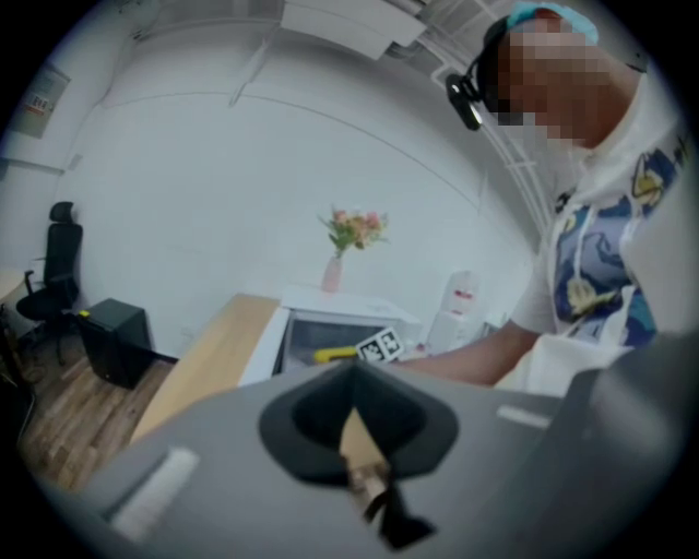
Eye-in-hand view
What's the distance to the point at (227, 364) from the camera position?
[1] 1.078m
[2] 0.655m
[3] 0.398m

[3] 0.398m

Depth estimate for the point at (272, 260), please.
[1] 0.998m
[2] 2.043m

[1] 0.998m

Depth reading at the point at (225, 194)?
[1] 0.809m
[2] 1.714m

[1] 0.809m

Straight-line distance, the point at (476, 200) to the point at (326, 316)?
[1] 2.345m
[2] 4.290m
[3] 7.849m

[1] 2.345m

